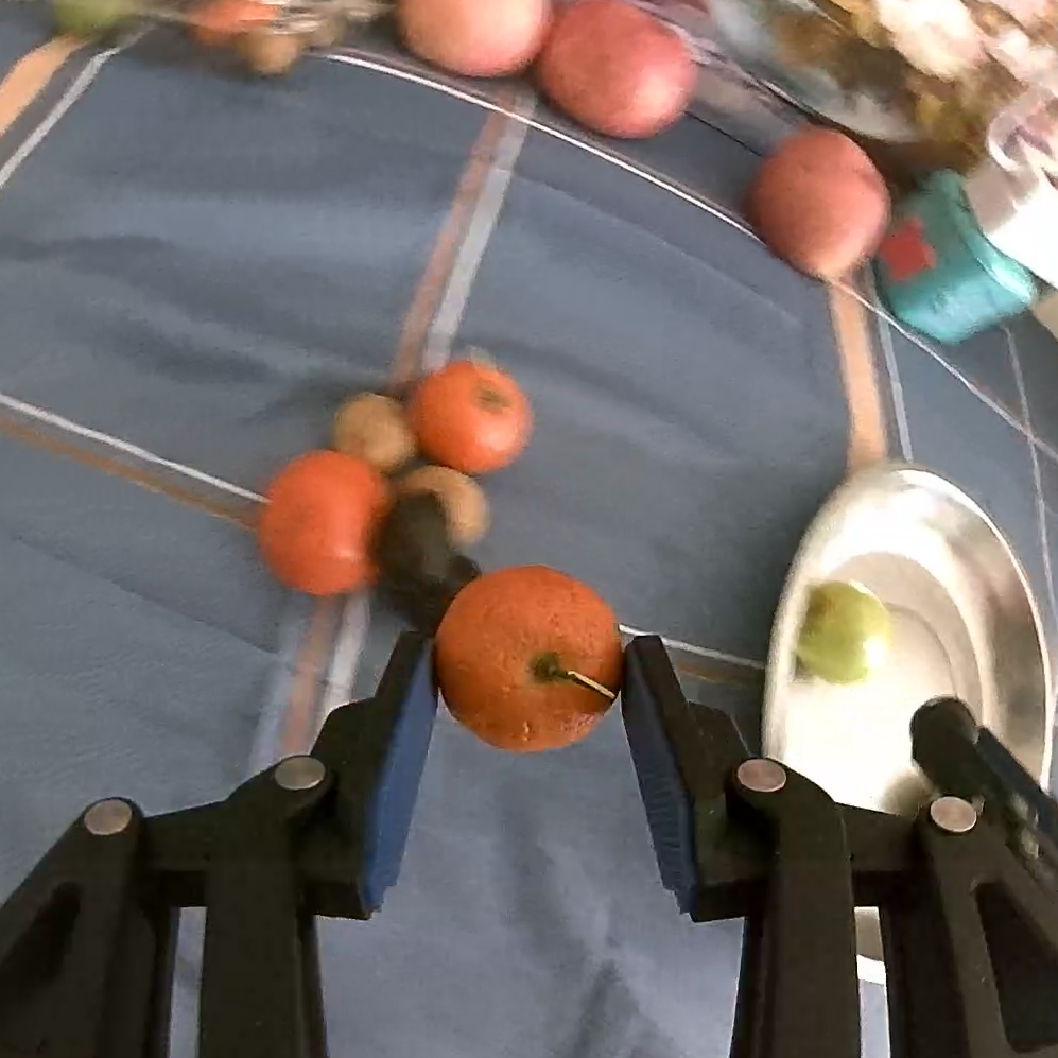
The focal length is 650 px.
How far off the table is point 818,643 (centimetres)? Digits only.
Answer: 2.3
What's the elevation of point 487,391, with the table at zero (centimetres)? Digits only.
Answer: 2.5
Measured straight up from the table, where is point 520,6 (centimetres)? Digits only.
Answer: 4.2
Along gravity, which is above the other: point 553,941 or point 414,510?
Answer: point 414,510
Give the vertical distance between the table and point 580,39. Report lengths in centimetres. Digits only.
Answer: 3.9
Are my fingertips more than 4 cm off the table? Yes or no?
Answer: yes
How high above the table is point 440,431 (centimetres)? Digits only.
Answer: 1.9
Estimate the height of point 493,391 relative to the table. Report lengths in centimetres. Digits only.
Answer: 2.5
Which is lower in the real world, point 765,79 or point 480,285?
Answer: point 480,285
